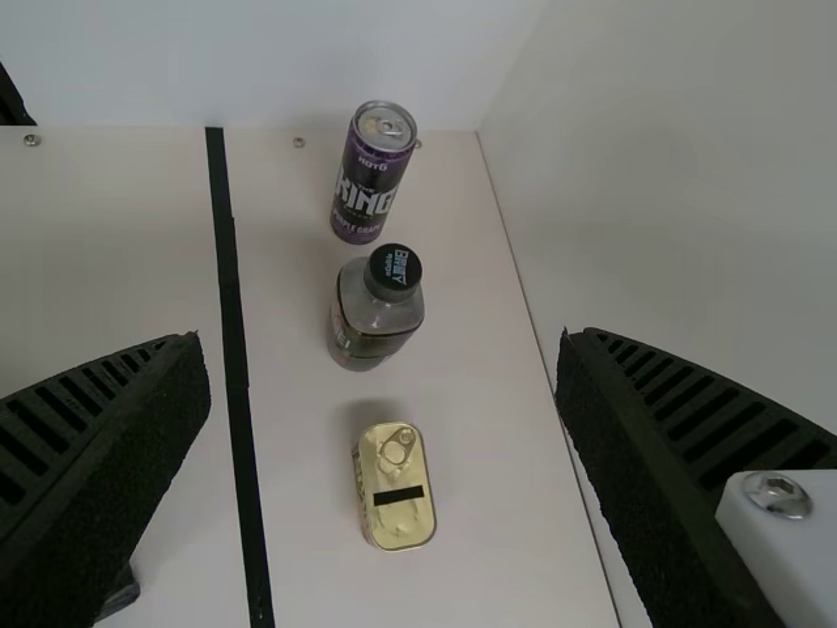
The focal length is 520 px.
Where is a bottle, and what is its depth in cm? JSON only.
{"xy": [377, 314], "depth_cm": 38.1}
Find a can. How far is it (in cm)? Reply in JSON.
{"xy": [370, 175], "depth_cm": 44.2}
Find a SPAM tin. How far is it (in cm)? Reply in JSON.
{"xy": [396, 491], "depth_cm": 42.0}
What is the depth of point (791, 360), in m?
0.314
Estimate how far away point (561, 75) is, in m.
0.489
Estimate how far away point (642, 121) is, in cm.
40.3
